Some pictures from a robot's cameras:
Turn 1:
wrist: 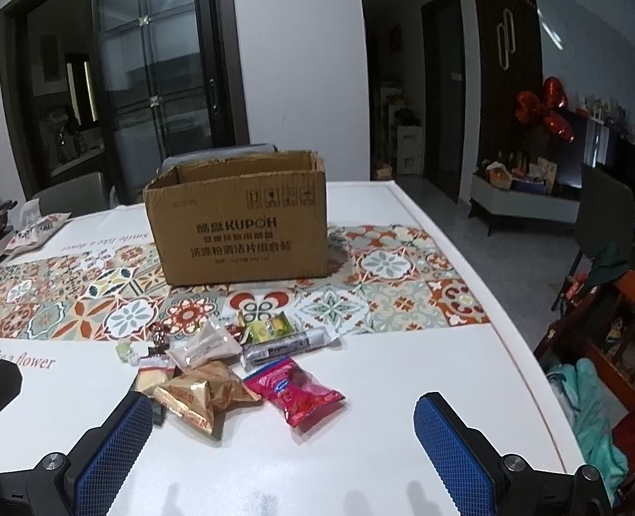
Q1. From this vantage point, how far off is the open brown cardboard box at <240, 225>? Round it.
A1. 0.40 m

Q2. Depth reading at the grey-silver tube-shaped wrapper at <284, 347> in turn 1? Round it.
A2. 0.32 m

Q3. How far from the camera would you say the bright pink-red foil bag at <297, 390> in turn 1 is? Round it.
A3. 0.25 m

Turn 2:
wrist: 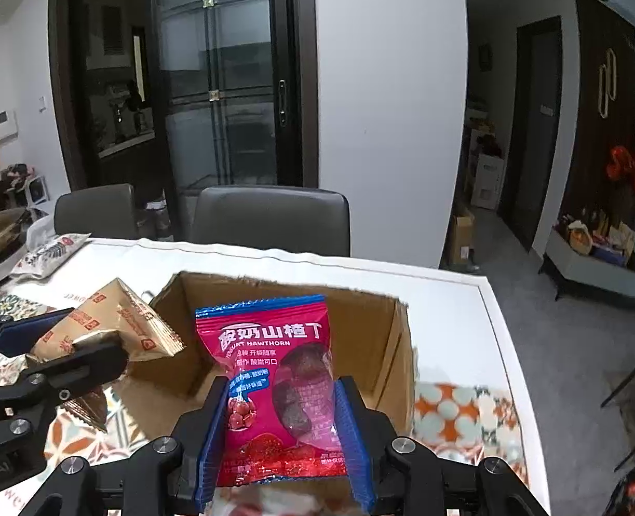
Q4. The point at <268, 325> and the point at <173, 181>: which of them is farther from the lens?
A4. The point at <173, 181>

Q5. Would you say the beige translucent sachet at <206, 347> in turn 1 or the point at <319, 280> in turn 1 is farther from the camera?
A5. The point at <319, 280> in turn 1

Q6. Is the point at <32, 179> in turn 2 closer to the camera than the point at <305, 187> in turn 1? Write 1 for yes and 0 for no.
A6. 0

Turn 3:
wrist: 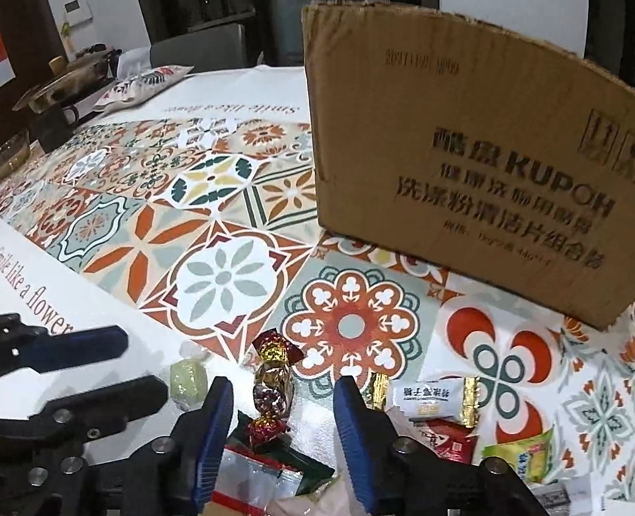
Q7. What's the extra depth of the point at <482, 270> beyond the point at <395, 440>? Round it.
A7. 0.11 m

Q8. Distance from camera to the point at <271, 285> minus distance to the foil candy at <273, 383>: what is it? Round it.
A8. 0.06 m

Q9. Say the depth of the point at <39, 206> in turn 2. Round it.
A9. 1.54 m

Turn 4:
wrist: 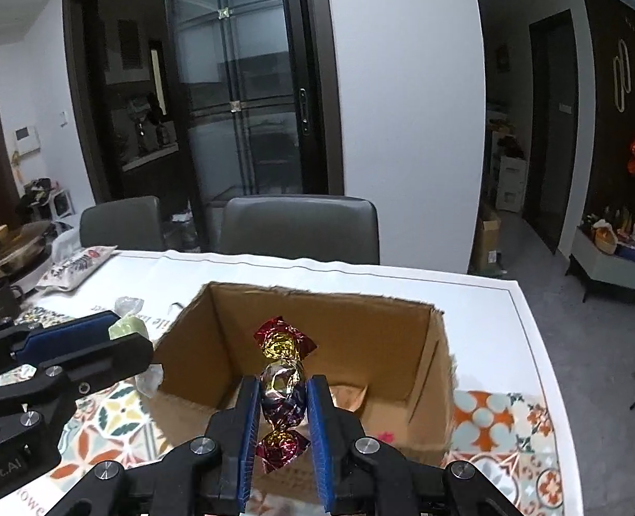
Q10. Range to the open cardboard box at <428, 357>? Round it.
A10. 0.27 m

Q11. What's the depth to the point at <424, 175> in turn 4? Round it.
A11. 1.27 m

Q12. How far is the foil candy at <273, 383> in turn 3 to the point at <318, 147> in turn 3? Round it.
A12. 0.13 m

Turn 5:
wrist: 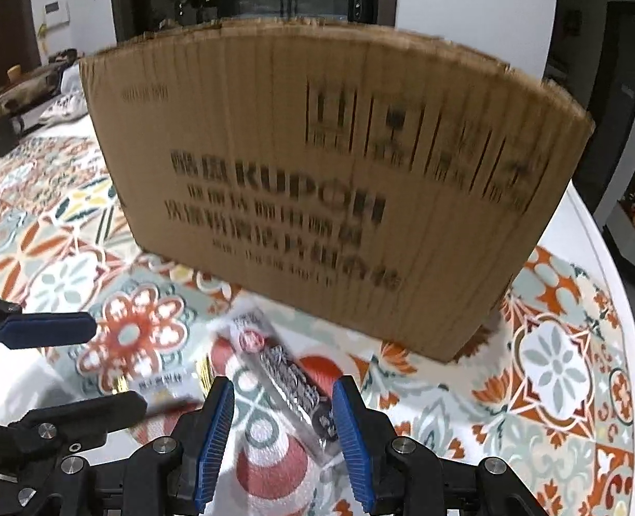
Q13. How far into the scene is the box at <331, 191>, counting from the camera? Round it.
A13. 0.13 m

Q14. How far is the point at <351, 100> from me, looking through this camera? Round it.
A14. 0.10 m

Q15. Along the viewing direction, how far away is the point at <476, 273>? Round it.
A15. 0.12 m

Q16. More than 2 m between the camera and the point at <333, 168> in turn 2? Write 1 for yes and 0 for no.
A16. 0

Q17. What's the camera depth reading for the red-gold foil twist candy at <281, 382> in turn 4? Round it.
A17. 0.11 m

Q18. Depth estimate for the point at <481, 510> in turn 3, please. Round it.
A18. 0.05 m

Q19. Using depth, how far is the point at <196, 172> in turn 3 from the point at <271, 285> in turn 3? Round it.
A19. 0.18 m

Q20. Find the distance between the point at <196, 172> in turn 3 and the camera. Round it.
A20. 0.31 m

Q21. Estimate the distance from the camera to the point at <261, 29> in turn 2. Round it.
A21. 1.17 m

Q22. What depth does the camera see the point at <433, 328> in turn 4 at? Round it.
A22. 0.27 m

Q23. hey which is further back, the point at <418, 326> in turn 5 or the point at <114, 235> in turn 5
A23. The point at <114, 235> in turn 5

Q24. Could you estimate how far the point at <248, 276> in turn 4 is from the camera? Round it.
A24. 0.64 m

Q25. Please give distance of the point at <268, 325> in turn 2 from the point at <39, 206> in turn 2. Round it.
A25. 2.36 m

